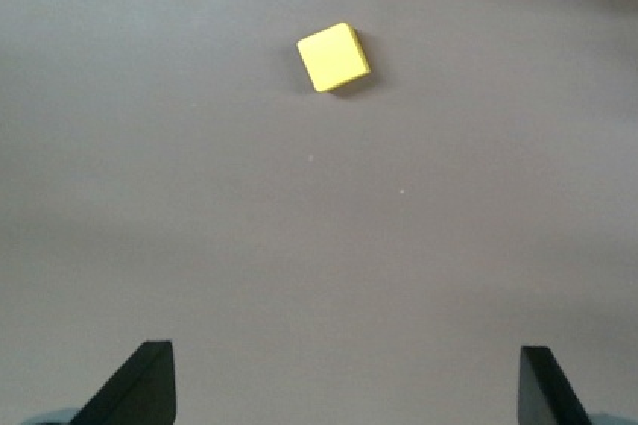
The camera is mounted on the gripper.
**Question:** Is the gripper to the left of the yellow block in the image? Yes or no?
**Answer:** no

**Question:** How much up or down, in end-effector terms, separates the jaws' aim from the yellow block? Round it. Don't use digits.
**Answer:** up by ten centimetres

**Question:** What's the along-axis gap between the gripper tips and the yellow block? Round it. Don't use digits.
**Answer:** thirty-nine centimetres

